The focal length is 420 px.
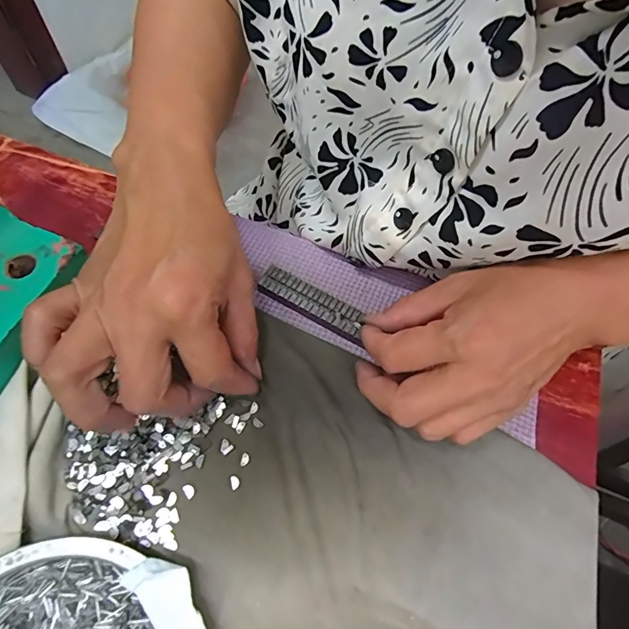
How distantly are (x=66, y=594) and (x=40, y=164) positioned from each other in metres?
0.298

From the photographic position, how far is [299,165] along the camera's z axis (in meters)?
0.354

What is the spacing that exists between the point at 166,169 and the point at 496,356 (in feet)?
0.597

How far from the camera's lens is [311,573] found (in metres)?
0.200

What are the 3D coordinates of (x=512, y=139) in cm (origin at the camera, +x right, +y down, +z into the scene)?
(8.1, -7.1, 16.7)

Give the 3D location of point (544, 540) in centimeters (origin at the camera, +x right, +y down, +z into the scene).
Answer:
(11.8, 11.5, 21.6)

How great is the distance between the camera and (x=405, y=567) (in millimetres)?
203

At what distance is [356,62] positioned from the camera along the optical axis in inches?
7.84

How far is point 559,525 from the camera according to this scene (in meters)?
0.222

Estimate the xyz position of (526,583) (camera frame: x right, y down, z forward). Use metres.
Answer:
(0.103, 0.131, 0.206)

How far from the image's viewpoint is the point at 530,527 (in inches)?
8.56

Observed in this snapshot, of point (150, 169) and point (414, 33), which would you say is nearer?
point (414, 33)

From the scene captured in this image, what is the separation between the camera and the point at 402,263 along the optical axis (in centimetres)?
24.9

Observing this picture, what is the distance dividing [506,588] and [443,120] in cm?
22.5

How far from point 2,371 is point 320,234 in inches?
7.69

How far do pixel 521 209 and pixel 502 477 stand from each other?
0.465 ft

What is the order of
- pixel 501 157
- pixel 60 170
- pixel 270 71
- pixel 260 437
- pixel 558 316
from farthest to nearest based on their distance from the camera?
pixel 60 170
pixel 270 71
pixel 260 437
pixel 558 316
pixel 501 157

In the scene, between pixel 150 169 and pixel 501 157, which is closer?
pixel 501 157

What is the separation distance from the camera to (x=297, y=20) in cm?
20.9

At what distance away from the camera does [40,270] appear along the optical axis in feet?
0.719

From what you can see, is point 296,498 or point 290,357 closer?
point 296,498

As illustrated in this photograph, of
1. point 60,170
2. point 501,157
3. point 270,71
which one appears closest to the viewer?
point 501,157

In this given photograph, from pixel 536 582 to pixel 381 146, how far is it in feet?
0.779
